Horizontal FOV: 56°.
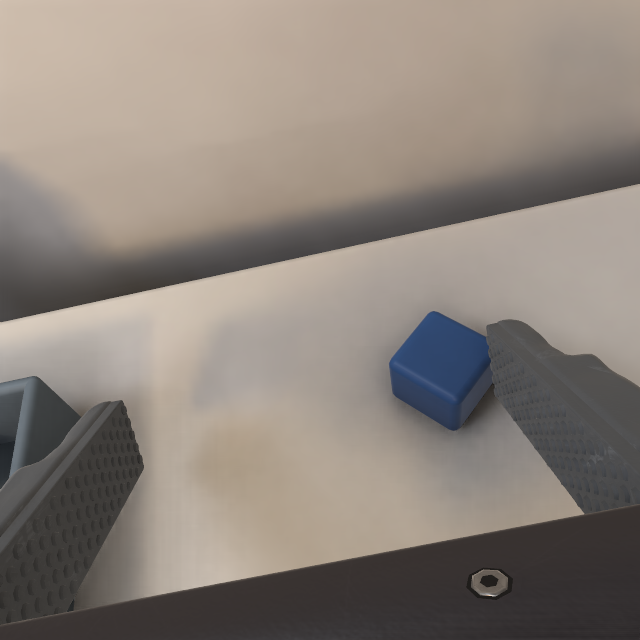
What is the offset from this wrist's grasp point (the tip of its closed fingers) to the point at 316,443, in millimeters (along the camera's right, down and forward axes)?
(2, 20, 29)

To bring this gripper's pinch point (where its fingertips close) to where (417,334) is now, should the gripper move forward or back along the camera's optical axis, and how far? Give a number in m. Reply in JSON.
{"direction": "forward", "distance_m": 0.021}

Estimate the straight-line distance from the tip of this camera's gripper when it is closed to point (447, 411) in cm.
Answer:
4.6

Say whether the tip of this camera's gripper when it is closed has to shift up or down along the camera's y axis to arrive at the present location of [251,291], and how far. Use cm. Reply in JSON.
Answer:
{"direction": "up", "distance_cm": 3.6}

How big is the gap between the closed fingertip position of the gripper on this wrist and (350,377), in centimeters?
4.5

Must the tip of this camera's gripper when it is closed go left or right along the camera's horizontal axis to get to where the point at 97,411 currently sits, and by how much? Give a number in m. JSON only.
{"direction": "left", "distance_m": 0.062}

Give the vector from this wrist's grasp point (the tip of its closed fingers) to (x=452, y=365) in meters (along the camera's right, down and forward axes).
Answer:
(0.046, -0.009, 0.012)

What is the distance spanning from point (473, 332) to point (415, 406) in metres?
0.03

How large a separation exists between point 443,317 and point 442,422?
3.6 cm

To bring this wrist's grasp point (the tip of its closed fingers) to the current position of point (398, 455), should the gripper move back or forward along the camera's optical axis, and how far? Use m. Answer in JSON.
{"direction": "forward", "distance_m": 0.022}

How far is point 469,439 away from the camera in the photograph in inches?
8.09

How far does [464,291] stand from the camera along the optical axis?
0.24 metres

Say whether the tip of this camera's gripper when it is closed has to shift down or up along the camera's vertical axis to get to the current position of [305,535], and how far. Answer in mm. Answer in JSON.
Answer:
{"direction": "down", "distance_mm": 46}

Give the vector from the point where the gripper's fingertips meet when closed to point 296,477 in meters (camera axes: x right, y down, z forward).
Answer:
(-0.005, 0.030, 0.023)

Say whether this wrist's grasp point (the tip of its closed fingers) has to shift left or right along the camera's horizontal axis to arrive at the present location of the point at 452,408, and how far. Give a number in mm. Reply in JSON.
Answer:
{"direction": "right", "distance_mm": 45}

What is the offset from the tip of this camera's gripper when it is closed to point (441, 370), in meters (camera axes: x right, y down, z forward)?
(0.042, -0.007, 0.011)

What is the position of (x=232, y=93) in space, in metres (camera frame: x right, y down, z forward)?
(-0.052, -0.133, 0.355)

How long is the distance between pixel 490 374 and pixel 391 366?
0.03 m

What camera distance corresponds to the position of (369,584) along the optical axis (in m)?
0.07

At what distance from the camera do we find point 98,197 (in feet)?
1.32
